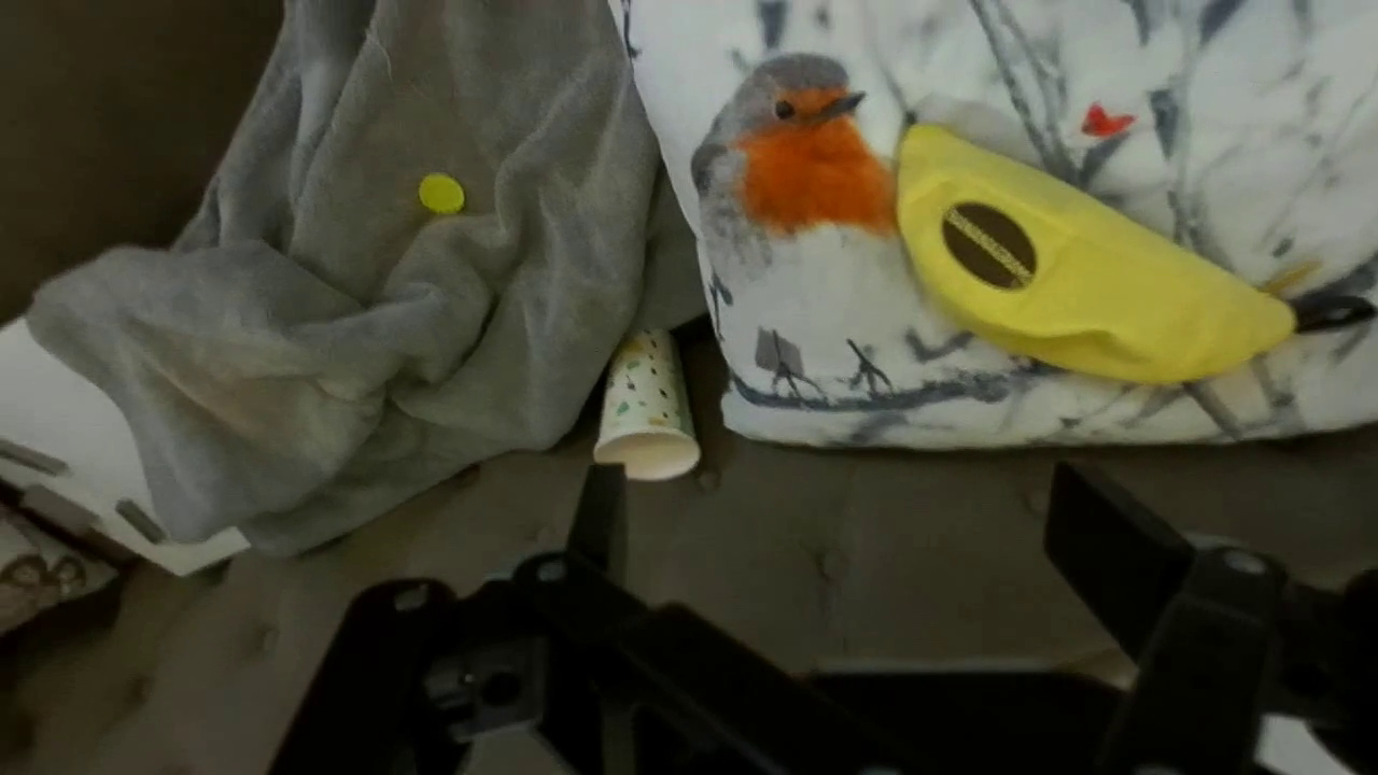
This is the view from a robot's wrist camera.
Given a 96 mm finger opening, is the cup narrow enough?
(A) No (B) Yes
(B) Yes
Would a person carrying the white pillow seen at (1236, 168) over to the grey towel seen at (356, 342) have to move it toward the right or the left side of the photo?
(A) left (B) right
(A) left
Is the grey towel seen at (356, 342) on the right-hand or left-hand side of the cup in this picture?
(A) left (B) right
(A) left
